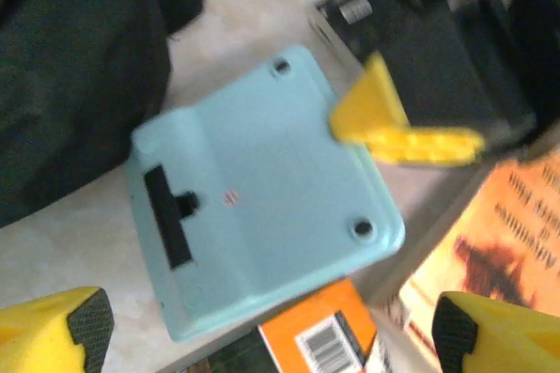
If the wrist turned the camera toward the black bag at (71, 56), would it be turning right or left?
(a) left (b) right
(a) left
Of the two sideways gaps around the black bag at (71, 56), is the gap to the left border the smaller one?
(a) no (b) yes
(b) yes
